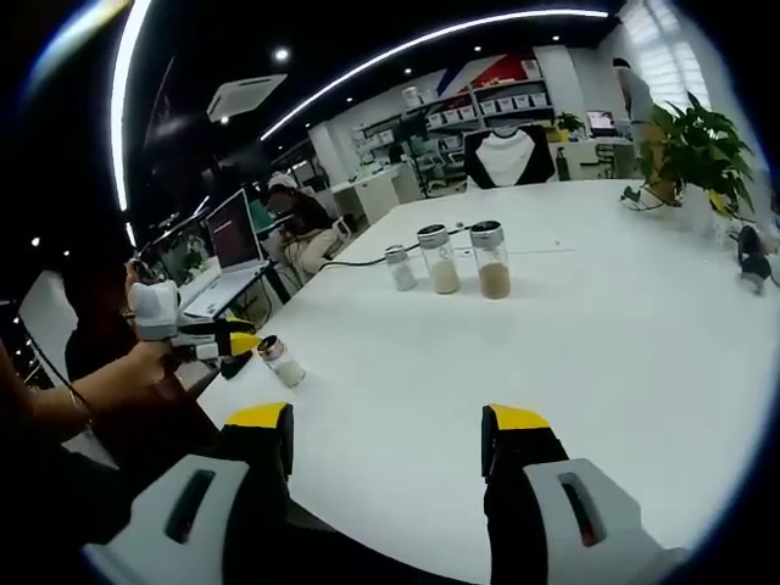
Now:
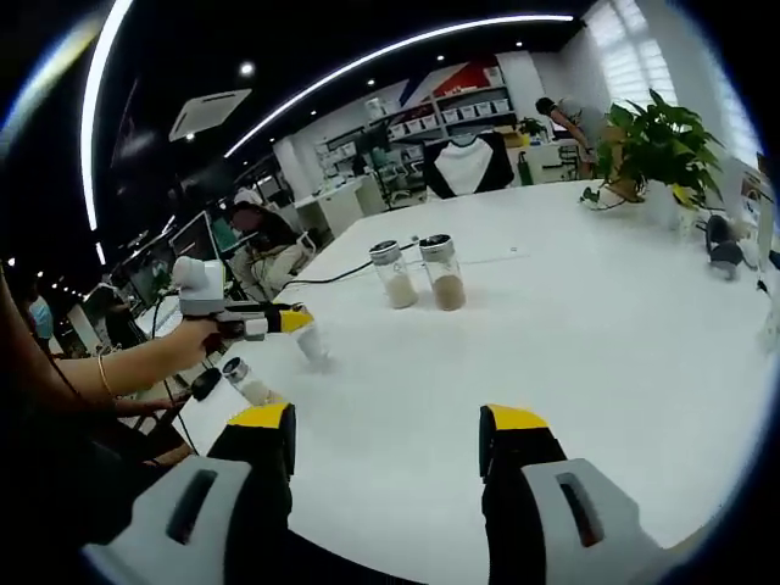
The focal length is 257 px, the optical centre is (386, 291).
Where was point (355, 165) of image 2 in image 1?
[392, 152]
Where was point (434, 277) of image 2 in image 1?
[481, 263]
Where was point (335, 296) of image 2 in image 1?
[375, 280]
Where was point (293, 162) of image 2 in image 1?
[328, 148]
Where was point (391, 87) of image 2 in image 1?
[429, 76]
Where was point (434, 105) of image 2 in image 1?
[472, 96]
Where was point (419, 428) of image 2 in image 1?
[460, 416]
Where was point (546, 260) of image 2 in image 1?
[588, 256]
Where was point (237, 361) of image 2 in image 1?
[273, 339]
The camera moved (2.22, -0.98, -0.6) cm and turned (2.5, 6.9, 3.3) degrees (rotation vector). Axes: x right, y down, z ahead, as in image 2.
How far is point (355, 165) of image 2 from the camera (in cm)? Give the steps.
In image 1: (392, 152)
Lens distortion: too large to triangulate
Depth ~ 512.2 cm
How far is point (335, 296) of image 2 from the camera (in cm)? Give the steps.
In image 1: (375, 280)
Lens distortion: small
Without the rotation = (375, 280) rotated by (-2.5, -6.9, -3.3) degrees = (343, 293)
Shift in x = 343 - 335 = 8 px, too small to triangulate
Depth ~ 63.9 cm
